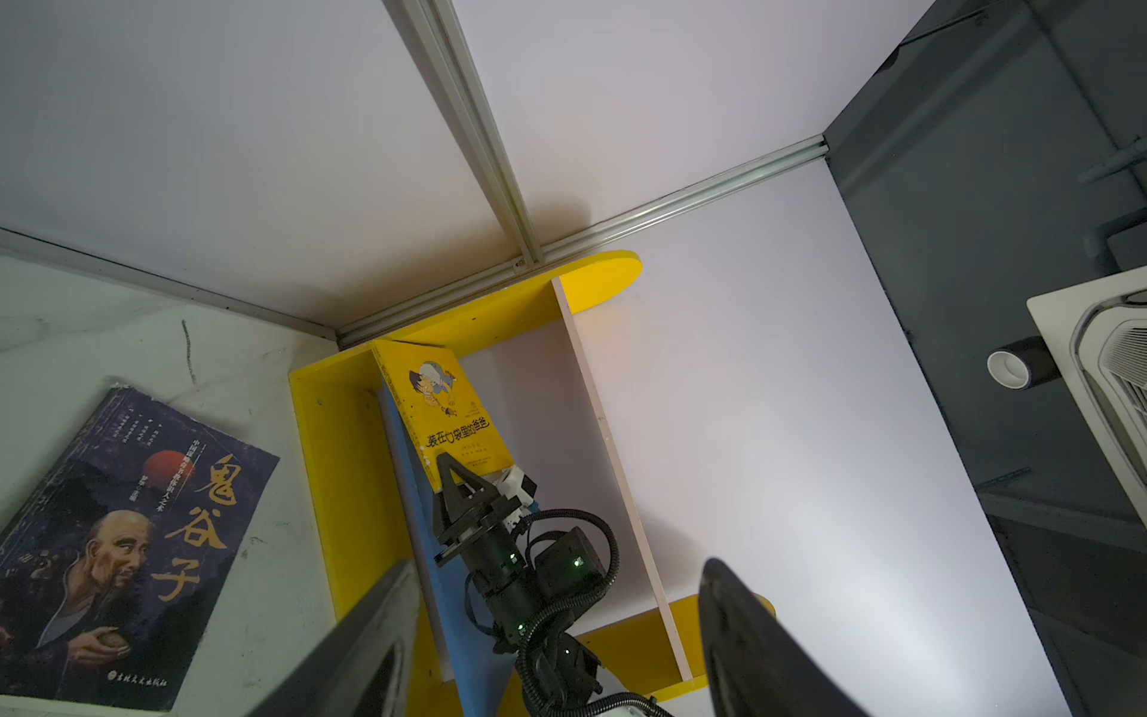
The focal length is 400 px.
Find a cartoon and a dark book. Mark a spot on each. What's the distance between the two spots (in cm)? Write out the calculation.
Cartoon: pixel (432, 379), depth ≈ 59.9 cm
Dark book: pixel (121, 541), depth ≈ 31.8 cm
Gap across the image ≈ 18.6 cm
Depth gap = 59.9 − 31.8 = 28.1 cm
Total distance = √(gap across the image² + depth gap²) = √(18.6² + 28.1²) = 33.7 cm
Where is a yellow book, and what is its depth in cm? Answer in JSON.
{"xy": [448, 422], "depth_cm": 57.2}
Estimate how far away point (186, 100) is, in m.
0.296
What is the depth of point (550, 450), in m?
0.731
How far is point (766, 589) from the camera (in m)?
0.677
